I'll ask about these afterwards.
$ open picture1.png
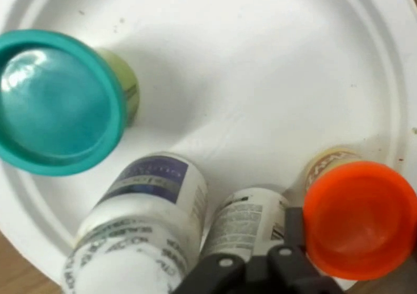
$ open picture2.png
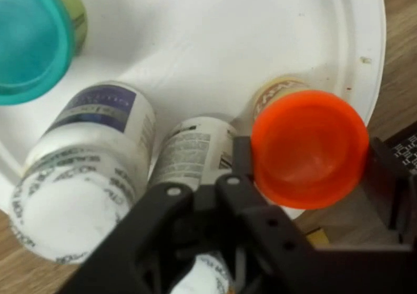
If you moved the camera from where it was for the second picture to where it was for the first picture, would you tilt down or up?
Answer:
up
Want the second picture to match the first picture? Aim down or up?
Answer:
up
